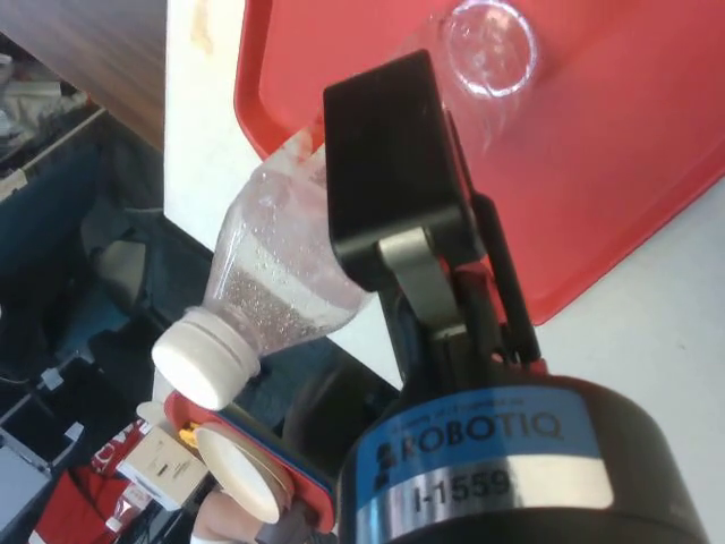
the red tray seen at column 615, row 144 depth (from camera): 349mm
grip width for the white cap seen at column 202, row 356: 31mm
the bottle seen at column 278, row 294 camera distance: 234mm
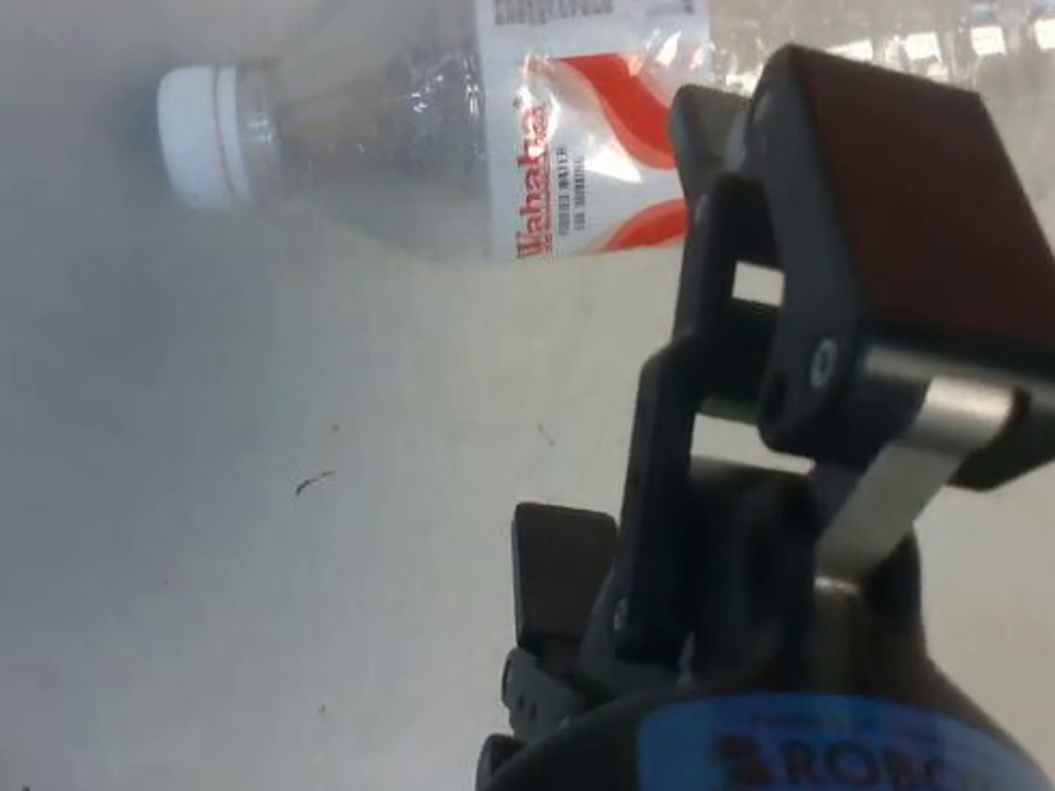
the bottle seen at column 469, row 112 depth (from camera): 278mm
the white cap camera distance: 295mm
